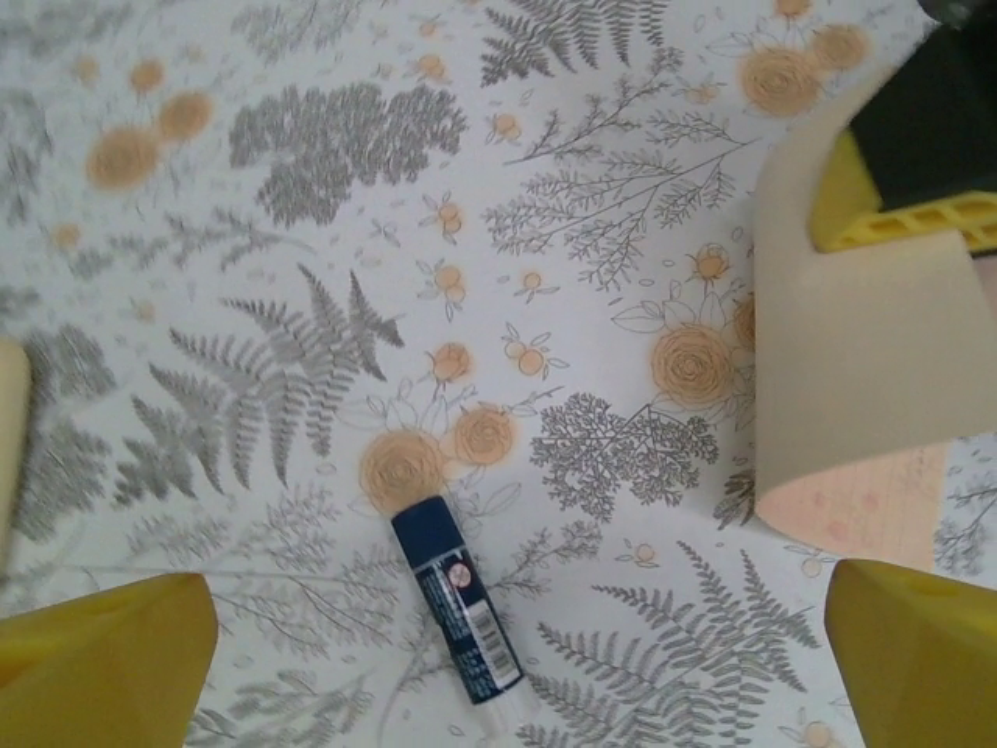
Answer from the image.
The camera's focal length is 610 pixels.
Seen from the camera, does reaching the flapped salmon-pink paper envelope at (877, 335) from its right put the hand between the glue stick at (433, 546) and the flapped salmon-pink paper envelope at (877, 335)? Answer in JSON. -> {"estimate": "no"}
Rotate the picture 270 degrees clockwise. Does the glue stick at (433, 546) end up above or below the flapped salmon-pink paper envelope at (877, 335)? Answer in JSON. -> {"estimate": "below"}
